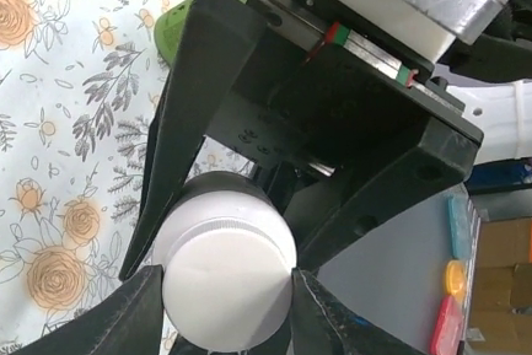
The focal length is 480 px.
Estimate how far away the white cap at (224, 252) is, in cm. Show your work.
True size ≈ 5.3 cm
Edges: (224, 191), (224, 351)
Size in pixels = 351 - 191 = 160 px
Depth = focal length · true size / size in pixels = 480 · 5.3 / 160 = 15.9 cm
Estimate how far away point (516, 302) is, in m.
1.920
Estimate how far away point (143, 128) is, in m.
0.370
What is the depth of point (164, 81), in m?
0.390
